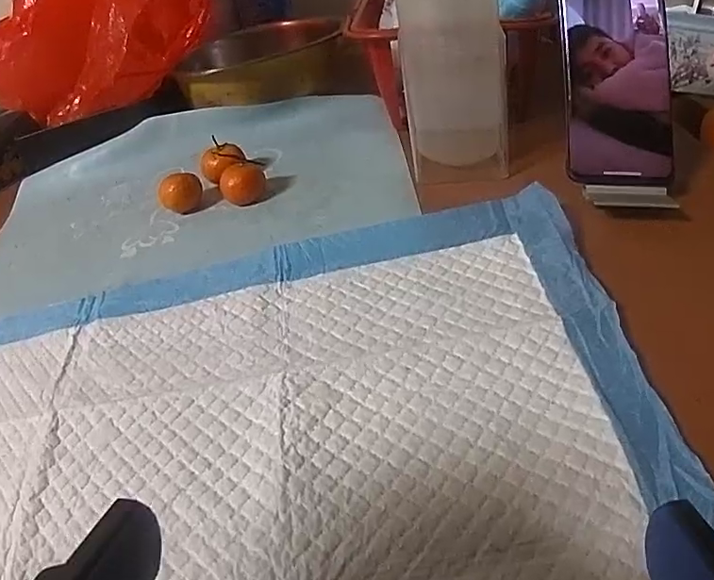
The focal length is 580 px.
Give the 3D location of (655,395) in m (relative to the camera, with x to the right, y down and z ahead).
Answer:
(0.129, 0.044, 0.225)

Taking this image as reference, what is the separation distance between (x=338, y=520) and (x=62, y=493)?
0.456 ft

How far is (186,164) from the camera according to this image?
0.519 metres

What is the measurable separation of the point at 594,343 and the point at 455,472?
9.6 centimetres

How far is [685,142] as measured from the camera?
414mm

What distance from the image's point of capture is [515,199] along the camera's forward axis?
1.139ft

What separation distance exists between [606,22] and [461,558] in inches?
13.15

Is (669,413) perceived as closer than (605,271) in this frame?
Yes

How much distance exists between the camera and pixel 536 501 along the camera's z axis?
0.203m

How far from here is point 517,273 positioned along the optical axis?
0.311 metres

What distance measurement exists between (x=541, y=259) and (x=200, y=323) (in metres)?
0.197

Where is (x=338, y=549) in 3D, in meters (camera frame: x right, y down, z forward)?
(-0.008, 0.097, 0.203)

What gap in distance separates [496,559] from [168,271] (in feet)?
0.922

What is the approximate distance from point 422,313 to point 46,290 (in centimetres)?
28.3

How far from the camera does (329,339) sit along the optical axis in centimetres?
29.7

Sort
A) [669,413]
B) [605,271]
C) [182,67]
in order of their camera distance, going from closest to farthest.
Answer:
1. [669,413]
2. [605,271]
3. [182,67]

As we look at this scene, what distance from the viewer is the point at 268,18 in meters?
0.668

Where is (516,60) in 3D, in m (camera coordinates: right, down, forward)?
(0.128, -0.191, 0.442)

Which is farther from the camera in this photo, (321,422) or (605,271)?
(605,271)

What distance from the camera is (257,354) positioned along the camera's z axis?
0.297m

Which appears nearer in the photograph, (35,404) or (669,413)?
(669,413)

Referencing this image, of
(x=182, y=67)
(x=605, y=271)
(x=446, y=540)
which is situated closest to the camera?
(x=446, y=540)

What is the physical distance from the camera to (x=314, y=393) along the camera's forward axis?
26.8cm
